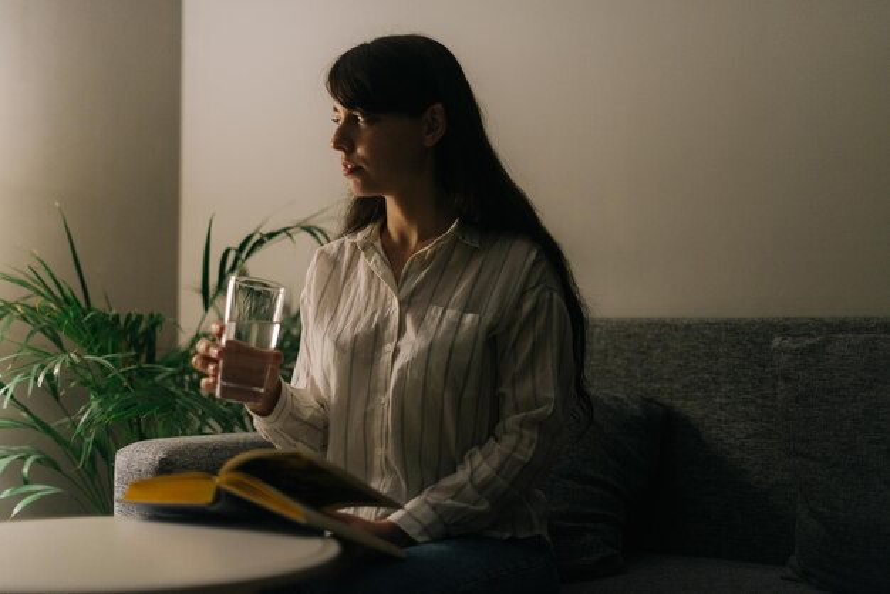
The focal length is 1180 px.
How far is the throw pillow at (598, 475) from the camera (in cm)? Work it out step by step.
Opposite edges: (634, 395), (565, 580)
Real size ~ 34.2 cm
Size in pixels = sqrt((634 - 565)**2 + (580 - 395)**2) = 197 px
Depth = focal length * real size / size in pixels = 1180 * 34.2 / 197 = 204.9 cm
